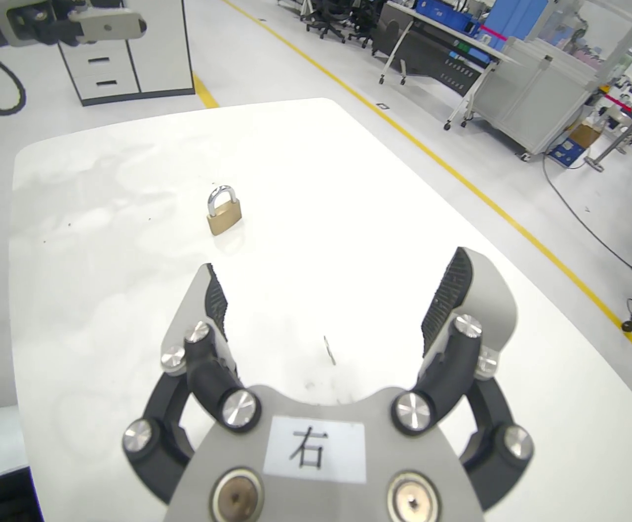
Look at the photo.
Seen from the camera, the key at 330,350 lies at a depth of 9.5 inches.
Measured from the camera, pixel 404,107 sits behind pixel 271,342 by 92.8 inches.
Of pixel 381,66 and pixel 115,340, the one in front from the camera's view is pixel 115,340.
